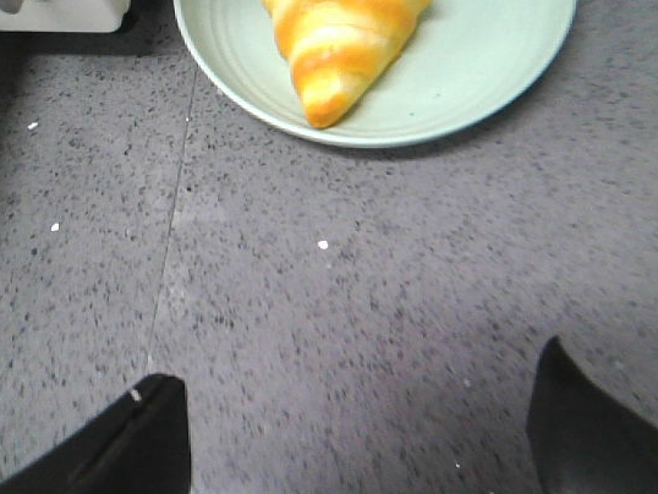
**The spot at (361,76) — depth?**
27.6 centimeters.

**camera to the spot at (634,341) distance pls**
25.3 centimeters.

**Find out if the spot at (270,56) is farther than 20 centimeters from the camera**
Yes.

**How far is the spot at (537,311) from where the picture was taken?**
26.0 centimeters.

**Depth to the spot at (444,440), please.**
24.5 centimeters.

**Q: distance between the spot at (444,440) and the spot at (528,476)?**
3.5 centimeters.

